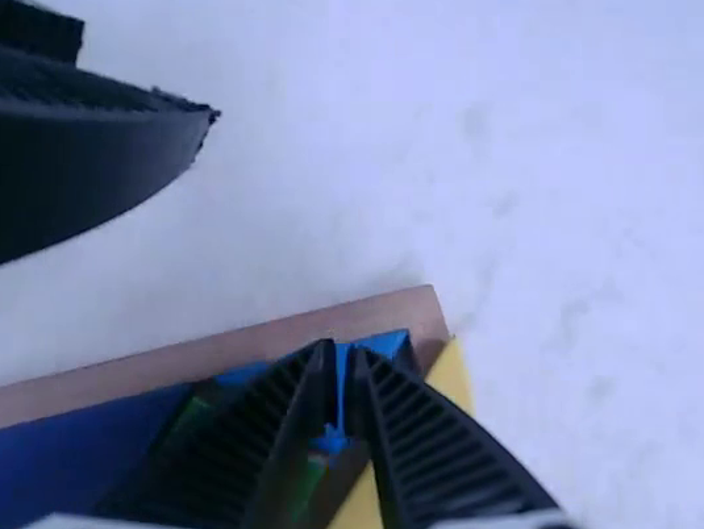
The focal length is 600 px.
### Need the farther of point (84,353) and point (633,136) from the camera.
point (633,136)

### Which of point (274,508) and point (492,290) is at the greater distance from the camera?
point (492,290)

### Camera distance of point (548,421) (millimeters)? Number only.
162

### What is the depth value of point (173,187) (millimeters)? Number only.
176

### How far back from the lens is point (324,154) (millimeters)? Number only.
184

